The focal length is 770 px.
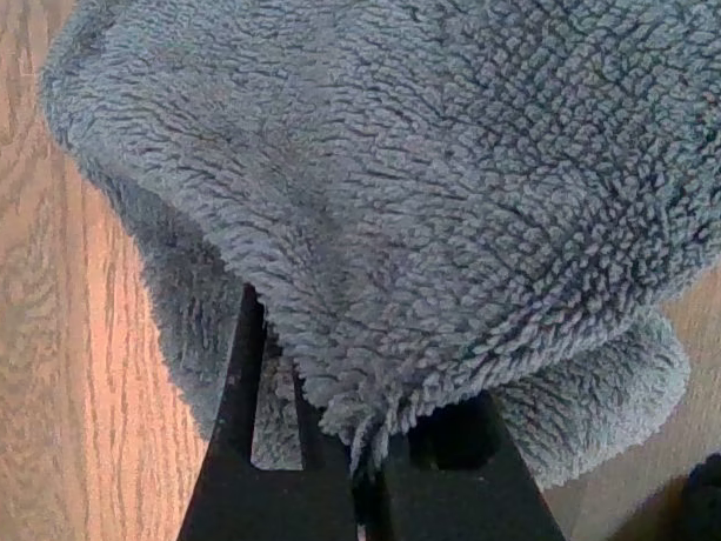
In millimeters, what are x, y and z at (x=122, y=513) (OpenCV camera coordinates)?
(-187, 191, 580)

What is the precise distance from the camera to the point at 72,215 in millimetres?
471

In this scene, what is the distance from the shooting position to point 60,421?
1.766ft

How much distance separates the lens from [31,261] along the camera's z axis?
18.98 inches

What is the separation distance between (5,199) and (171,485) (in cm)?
24.9

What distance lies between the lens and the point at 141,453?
1.824 ft

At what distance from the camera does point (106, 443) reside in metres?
0.550

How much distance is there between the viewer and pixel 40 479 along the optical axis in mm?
559

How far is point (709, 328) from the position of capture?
544 millimetres

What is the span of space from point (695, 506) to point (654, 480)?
5.6 cm

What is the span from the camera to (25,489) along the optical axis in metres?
0.562

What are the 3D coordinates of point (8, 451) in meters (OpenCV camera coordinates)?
(-0.265, 0.136, 0.546)

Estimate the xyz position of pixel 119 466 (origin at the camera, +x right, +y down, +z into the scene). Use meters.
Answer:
(-0.183, 0.148, 0.560)

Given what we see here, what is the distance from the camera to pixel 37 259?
1.580ft
